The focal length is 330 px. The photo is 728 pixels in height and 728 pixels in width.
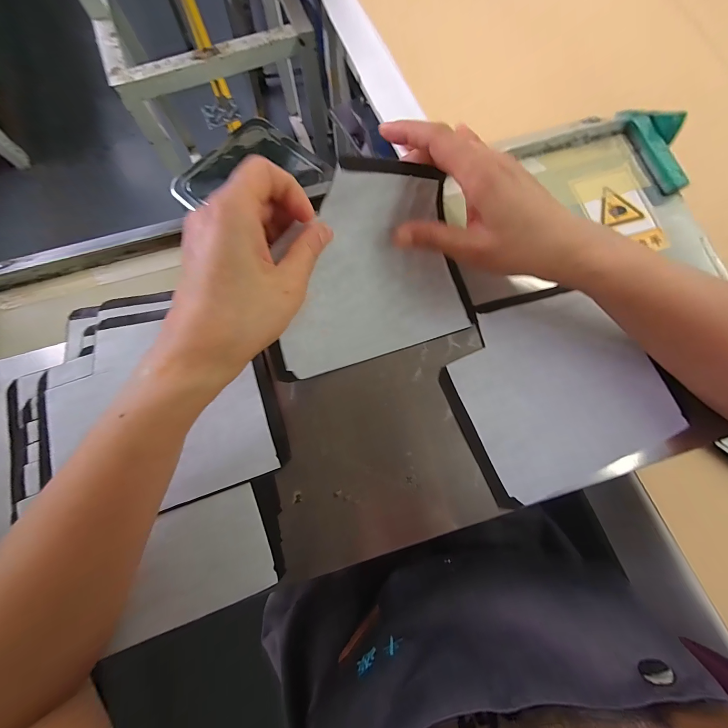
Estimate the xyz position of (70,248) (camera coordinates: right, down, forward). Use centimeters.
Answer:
(-25.0, -9.9, 27.9)

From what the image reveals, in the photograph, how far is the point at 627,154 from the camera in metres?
0.310

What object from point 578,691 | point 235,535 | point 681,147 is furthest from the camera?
point 681,147

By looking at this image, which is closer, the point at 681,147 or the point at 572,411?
the point at 572,411

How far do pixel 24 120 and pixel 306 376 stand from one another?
216.8 cm

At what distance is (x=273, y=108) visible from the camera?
153.7cm

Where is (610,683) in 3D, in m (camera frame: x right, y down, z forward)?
(0.126, 0.163, 0.167)

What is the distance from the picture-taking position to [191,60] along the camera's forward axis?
2.231 ft

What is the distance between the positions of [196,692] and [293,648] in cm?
14.8

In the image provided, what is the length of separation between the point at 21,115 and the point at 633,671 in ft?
7.960

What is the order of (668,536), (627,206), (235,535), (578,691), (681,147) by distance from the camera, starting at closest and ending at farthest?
1. (578,691)
2. (235,535)
3. (627,206)
4. (668,536)
5. (681,147)

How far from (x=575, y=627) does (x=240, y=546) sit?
22.1cm

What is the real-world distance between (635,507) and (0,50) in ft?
8.648

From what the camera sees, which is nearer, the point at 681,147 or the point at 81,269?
the point at 81,269

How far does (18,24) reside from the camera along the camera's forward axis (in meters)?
1.439

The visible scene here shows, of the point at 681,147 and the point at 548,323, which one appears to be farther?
the point at 681,147

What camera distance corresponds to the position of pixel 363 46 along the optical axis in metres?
0.571

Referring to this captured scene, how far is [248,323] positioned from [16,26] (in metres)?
2.424

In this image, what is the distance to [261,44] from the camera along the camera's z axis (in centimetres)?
69.4

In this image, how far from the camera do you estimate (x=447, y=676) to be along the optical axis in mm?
191

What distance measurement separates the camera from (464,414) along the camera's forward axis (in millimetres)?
252

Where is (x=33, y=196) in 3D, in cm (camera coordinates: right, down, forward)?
(-145.4, -73.7, 143.9)

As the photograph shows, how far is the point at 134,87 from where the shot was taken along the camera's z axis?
68.0 centimetres
